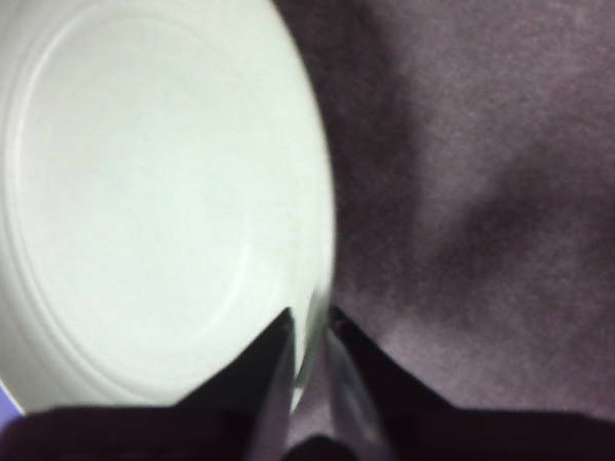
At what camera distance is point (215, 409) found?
0.06 meters

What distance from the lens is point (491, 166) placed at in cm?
12.0

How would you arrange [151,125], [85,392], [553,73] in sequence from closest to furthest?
[553,73] → [151,125] → [85,392]

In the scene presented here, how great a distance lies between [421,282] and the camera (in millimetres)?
133

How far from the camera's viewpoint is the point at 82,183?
7.50 inches

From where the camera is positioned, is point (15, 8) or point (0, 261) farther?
point (0, 261)

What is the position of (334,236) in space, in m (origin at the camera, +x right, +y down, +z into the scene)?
(0.008, 0.002, 0.143)

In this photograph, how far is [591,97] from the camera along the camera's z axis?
0.11 metres

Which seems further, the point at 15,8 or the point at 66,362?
the point at 66,362

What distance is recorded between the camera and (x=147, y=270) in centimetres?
18.1

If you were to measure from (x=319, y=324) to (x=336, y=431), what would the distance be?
1.15 inches

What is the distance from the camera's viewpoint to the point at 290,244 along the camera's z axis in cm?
14.8

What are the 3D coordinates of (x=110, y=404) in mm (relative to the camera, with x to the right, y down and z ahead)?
(-83, 74, 197)

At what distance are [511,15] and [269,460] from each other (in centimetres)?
11.6

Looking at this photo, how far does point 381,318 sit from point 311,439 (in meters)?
0.06

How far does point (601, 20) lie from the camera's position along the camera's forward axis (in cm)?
10.4

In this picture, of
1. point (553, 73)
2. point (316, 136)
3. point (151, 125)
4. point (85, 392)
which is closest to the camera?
point (553, 73)

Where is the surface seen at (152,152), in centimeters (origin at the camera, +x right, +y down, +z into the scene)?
(-5.7, -2.9, 16.9)

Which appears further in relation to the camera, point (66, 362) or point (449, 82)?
point (66, 362)

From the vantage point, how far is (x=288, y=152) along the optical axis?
0.14 metres

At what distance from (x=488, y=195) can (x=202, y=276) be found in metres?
0.10

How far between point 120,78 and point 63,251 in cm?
8.3

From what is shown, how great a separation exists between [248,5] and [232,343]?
0.11m
